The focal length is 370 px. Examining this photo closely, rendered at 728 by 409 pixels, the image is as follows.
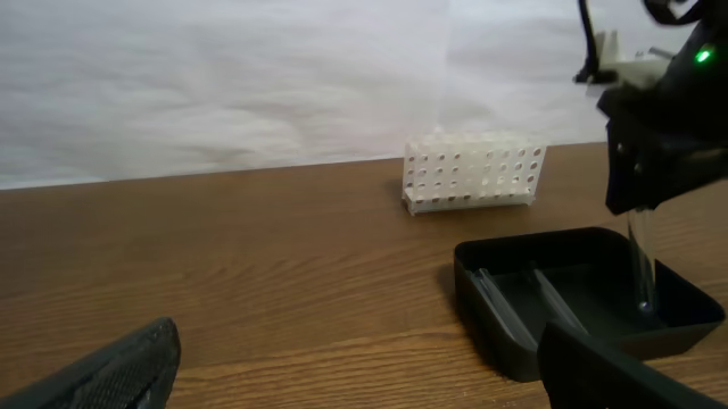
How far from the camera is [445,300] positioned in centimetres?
35.4

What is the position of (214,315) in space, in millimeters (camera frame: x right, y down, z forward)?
(-132, 101, 338)

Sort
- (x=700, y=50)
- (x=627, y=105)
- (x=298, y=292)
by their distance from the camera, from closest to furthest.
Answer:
(x=700, y=50), (x=627, y=105), (x=298, y=292)

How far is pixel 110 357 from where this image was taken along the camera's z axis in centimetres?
7.2

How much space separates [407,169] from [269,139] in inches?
10.00

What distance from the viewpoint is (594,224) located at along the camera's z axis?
18.55 inches

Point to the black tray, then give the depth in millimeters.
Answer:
[499, 330], 277 millimeters

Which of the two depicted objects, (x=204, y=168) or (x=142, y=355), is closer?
(x=142, y=355)

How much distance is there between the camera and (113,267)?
398 millimetres

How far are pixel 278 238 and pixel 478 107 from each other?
1.395ft

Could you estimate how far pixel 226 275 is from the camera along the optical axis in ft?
1.268

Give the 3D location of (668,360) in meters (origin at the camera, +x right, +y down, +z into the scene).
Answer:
(0.249, 0.124, 0.292)

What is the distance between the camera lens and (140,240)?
44.1 centimetres

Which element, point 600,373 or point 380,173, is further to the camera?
point 380,173

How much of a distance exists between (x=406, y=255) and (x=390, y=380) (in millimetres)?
161

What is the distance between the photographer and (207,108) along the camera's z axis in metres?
0.564

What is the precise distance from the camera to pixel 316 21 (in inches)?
21.01

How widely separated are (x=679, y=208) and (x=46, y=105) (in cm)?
90.5
